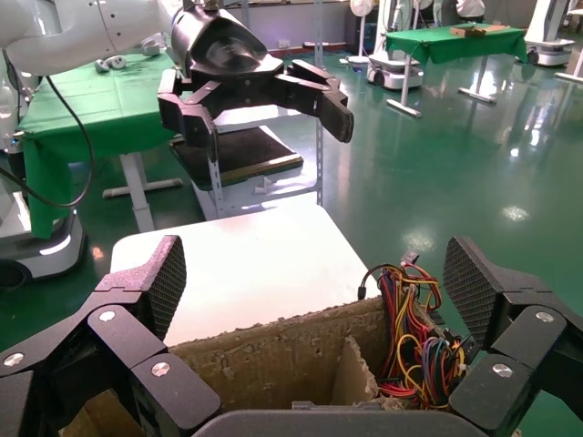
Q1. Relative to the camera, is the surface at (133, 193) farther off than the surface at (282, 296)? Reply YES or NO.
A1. YES

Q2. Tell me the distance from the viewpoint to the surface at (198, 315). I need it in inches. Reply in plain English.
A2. The depth is 32.7 in.

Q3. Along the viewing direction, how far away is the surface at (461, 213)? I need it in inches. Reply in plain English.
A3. Somewhere near 87.0 in.

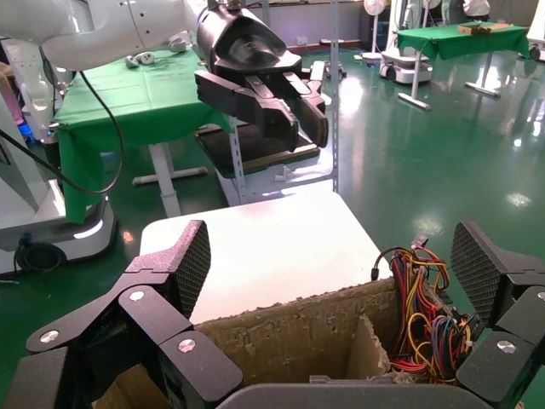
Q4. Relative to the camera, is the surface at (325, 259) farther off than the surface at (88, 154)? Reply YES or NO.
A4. NO

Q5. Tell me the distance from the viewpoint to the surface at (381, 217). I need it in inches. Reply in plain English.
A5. The depth is 80.6 in.

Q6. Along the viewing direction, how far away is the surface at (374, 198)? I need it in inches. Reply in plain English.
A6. Somewhere near 87.0 in.

